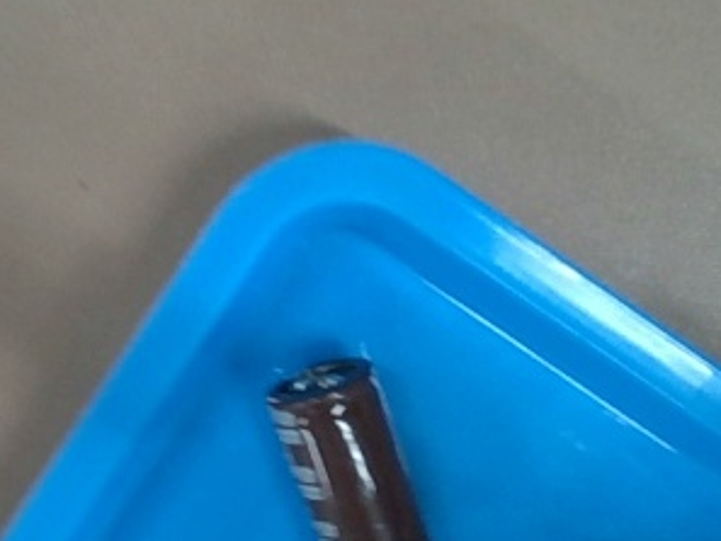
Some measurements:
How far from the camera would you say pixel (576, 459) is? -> The camera is separated from pixel (576, 459) by 27.4 cm.
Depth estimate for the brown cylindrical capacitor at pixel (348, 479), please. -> In this image, the depth of the brown cylindrical capacitor at pixel (348, 479) is roughly 23.9 cm.
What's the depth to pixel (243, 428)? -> The distance from the camera to pixel (243, 428) is 26.4 cm.
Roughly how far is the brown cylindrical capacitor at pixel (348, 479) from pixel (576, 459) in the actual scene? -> Straight-line distance, the brown cylindrical capacitor at pixel (348, 479) to pixel (576, 459): 7.2 cm.
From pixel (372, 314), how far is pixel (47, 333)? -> The direct distance between pixel (372, 314) and pixel (47, 333) works out to 9.2 cm.
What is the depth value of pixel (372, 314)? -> From the viewpoint of this photo, pixel (372, 314) is 26.2 cm away.
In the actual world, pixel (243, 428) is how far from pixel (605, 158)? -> Pixel (243, 428) and pixel (605, 158) sit about 12.1 cm from each other.
